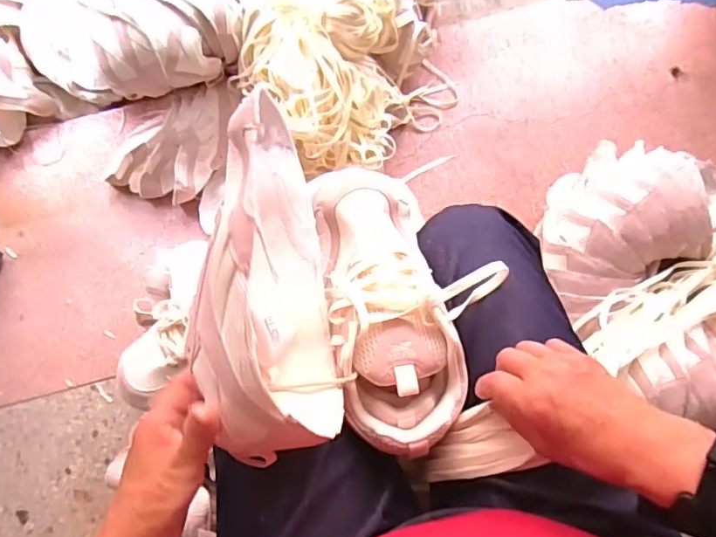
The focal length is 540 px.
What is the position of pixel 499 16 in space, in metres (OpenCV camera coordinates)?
(0.282, -0.501, 1.092)

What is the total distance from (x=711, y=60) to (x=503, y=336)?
896 millimetres

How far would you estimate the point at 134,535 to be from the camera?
0.316 meters

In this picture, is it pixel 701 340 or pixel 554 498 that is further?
pixel 701 340

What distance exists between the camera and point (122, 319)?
908mm

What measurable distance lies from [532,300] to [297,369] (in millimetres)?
206

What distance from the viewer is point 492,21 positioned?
3.572ft

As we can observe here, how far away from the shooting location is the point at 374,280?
43.4cm

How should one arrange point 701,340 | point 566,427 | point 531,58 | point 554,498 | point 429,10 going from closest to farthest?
point 566,427, point 554,498, point 701,340, point 429,10, point 531,58

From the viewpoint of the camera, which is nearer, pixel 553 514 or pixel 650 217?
pixel 553 514

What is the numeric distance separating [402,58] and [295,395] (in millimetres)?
716

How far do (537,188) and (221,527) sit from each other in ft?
2.536

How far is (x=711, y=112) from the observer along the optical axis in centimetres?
99.8

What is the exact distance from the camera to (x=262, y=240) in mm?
413

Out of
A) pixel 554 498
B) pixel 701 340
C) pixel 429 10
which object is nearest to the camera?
pixel 554 498

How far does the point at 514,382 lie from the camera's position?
365mm

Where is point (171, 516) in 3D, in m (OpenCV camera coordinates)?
(-0.116, 0.154, 0.324)

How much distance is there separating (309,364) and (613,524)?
0.823 ft

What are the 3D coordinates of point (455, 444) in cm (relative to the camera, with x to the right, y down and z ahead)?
(8.0, 14.6, 43.8)

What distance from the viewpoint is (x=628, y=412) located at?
337 millimetres

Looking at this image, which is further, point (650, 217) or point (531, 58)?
point (531, 58)

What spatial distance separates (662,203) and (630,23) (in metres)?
0.492

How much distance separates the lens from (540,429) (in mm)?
346
